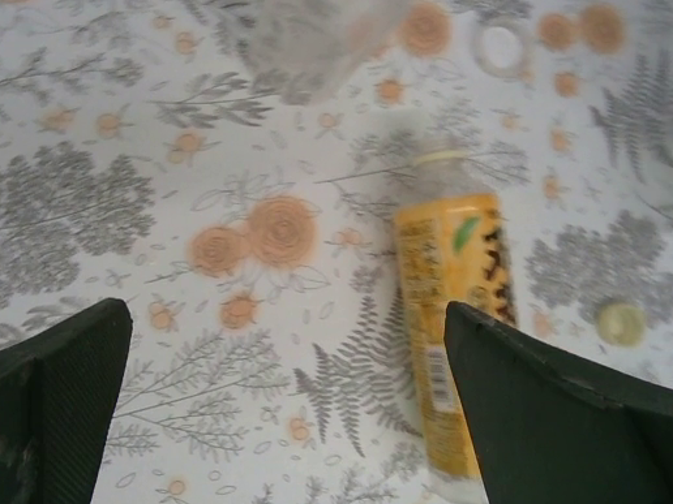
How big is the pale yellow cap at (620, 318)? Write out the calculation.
True span ≈ 3.2 cm
Edges: (613, 343), (625, 301)
Span in the image = sqrt((625 - 613)^2 + (343 - 301)^2) = 44 px
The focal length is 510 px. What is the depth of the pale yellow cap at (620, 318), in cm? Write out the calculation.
Depth = focal length * true span / span in the image = 510 * 3.2 / 44 = 37.1 cm
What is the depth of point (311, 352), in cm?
31.7
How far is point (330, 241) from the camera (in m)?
0.324
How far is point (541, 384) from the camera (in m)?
0.090
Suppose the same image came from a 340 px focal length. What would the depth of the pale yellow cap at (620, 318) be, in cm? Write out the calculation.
Depth = focal length * true span / span in the image = 340 * 3.2 / 44 = 24.7 cm
